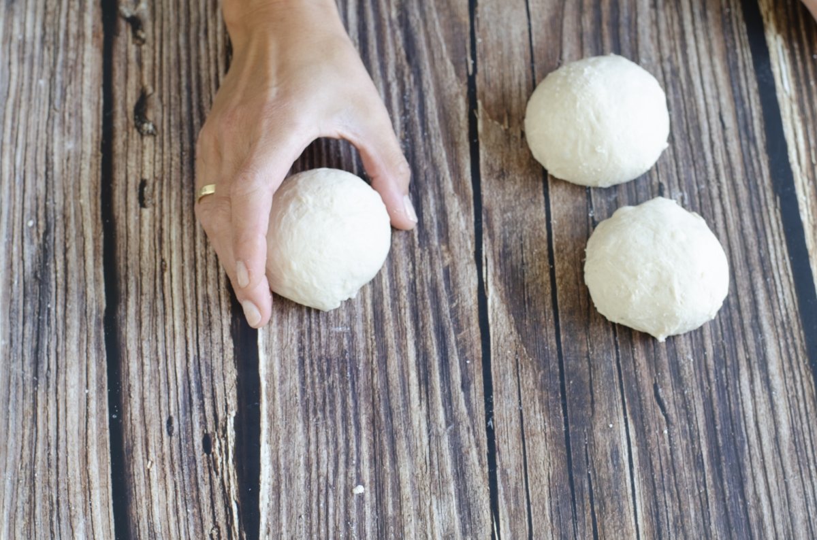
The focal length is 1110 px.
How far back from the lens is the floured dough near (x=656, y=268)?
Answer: ~62.4 centimeters
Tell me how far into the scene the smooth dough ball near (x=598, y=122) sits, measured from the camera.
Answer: ~64.6 centimeters
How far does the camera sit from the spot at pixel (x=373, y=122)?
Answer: ~64.5 centimeters
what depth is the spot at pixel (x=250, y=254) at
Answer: ~60.2 centimeters
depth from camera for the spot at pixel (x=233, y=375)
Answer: ~65.2 centimeters
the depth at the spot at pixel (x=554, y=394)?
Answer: ~65.0 centimeters
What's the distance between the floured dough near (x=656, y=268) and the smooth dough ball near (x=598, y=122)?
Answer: ~9.3 centimeters
